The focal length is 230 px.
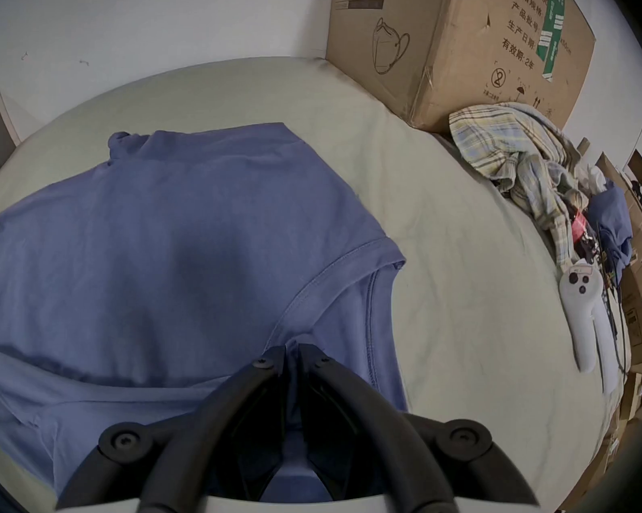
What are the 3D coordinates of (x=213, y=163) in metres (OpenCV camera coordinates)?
(-0.093, -0.082, 0.174)

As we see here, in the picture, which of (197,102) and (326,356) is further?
(197,102)

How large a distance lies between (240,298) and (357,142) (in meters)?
0.217

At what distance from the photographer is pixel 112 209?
133 mm

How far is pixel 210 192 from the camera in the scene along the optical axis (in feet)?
0.518

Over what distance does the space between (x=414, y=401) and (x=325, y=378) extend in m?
0.076

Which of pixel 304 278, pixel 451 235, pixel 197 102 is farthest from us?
pixel 197 102

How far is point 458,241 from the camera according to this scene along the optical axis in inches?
7.12

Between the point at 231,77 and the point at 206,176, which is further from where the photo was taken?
the point at 231,77

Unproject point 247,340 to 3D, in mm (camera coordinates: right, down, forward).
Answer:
(-39, 46, 115)

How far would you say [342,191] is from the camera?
0.180m

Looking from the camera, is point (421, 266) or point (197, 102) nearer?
point (421, 266)

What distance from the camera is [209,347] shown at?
10.9 cm

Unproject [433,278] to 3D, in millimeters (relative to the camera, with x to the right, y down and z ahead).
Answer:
(83, 17, 157)

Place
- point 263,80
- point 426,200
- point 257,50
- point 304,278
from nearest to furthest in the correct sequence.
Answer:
point 304,278, point 426,200, point 263,80, point 257,50

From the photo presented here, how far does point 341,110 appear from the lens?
298mm

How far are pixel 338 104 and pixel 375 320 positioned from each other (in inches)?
13.26

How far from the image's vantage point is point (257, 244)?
0.471 ft

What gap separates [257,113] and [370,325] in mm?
296

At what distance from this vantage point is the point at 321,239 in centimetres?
15.1

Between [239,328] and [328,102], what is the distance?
13.96 inches

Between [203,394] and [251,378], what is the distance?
5.0cm

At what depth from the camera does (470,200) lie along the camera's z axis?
0.219 m
